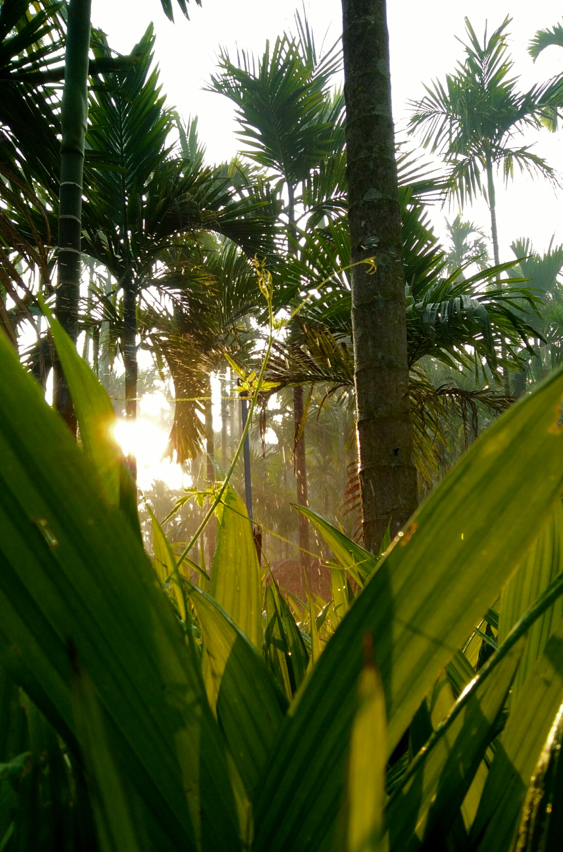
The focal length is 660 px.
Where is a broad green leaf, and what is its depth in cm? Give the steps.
Pixel: (240, 689)
Endpoints: (199, 589), (254, 791)
Apparent size = √((254 − 199)² + (791 − 589)²) = 209 px
True size ≈ 16.5 cm
Distance = focal length × true size / apparent size = 660 × 16.5 / 209 = 52.1 cm
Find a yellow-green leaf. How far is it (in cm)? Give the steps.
Pixel: (90, 412)
Endpoints: (43, 302), (118, 504)
Apparent size = √((118 − 43)² + (504 − 302)²) = 215 px
True size ≈ 16.5 cm
Distance = focal length × true size / apparent size = 660 × 16.5 / 215 = 50.7 cm
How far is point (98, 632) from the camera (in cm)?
47.7
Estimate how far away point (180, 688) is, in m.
0.482
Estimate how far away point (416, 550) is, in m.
0.479
